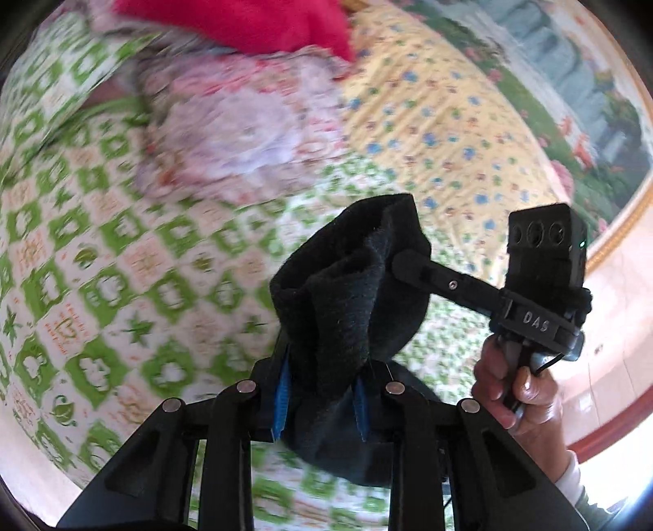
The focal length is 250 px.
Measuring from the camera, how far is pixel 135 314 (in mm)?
153

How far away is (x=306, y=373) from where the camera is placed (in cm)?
10.4

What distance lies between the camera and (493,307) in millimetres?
111

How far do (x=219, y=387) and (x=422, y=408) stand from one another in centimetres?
16.1

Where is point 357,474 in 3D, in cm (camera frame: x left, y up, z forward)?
(-3.2, -17.9, 17.0)

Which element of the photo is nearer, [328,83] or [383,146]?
[328,83]

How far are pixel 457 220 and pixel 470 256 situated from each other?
4.66 inches

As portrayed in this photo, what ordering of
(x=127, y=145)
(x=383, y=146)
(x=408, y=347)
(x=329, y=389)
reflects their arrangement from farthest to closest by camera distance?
(x=383, y=146) > (x=408, y=347) > (x=127, y=145) > (x=329, y=389)

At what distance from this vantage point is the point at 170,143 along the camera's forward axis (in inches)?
9.12

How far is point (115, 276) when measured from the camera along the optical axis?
5.99 inches

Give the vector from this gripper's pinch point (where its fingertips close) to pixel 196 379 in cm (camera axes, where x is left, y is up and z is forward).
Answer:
(9.5, -4.6, 3.4)

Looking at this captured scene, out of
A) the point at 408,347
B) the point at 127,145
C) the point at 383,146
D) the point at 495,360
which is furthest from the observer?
the point at 383,146

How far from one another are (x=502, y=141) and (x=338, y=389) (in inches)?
26.53

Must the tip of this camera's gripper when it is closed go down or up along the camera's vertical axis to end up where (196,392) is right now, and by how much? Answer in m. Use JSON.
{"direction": "down", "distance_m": 0.055}

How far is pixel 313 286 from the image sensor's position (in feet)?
0.284

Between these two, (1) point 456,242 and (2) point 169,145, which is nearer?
(2) point 169,145

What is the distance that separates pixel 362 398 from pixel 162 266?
0.195 m

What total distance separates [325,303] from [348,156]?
513mm

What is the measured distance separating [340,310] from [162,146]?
29.6cm

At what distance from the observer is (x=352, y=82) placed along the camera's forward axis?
0.439 metres

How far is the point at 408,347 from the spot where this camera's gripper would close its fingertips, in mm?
284

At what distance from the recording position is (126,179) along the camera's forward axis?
198mm

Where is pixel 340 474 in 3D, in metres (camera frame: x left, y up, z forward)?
(-0.017, -0.176, 0.169)

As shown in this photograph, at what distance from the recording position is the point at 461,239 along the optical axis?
60.1cm

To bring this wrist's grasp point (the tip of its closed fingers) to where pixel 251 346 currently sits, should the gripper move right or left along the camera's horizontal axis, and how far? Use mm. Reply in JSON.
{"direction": "left", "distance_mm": 63}

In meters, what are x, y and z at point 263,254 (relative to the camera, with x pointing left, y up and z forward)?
(0.065, 0.023, 0.278)
